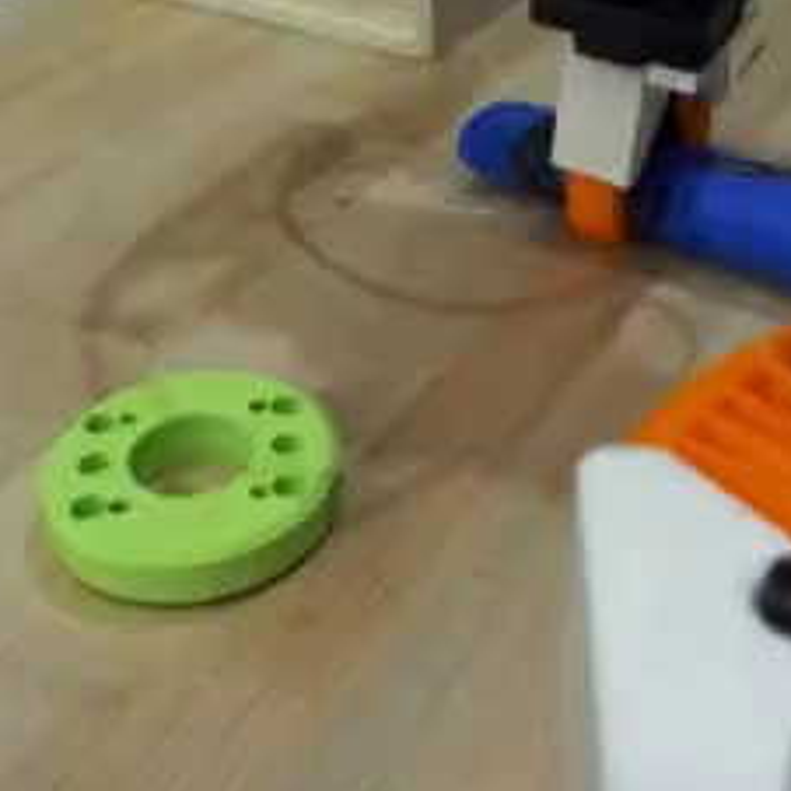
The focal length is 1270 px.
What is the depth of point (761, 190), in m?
0.494
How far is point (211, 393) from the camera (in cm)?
41.4
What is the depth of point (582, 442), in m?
0.426
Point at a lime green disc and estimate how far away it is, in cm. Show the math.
Pixel: (190, 477)
Endpoints: (40, 488), (337, 488)
Apparent span = 337 - 40 = 297 px
Real span ~ 8.7 cm
Depth = focal length * real span / apparent span = 1270 * 8.7 / 297 = 37.2 cm
